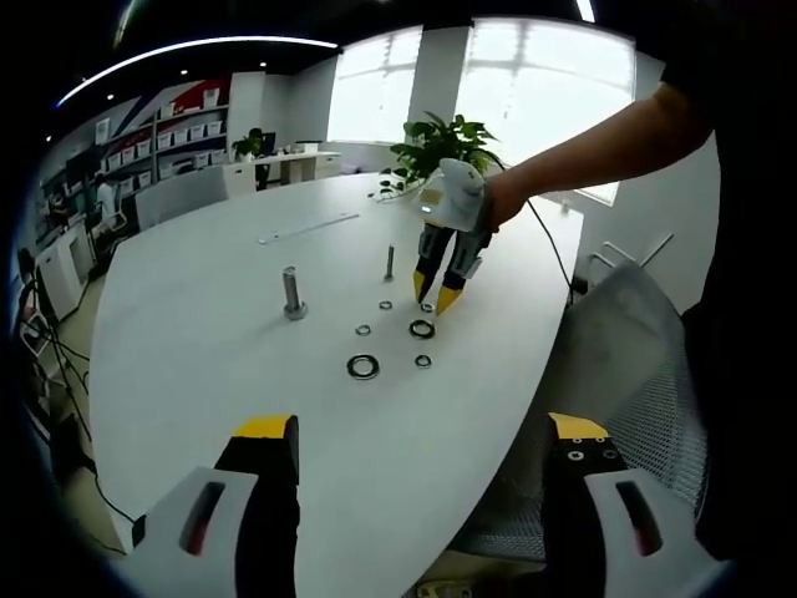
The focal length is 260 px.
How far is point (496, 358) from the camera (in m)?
0.310
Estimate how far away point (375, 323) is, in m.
0.336
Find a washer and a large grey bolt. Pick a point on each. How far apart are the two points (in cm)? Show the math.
Washer: pixel (364, 358), depth ≈ 28.4 cm
Large grey bolt: pixel (294, 305), depth ≈ 31.5 cm
Gap in the image plane ≈ 11.4 cm
Depth gap = 31.5 − 28.4 = 3.1 cm
Straight-line distance = √(gap in the image plane² + depth gap²) = √(11.4² + 3.1²) = 11.8 cm
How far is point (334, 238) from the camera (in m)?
0.551
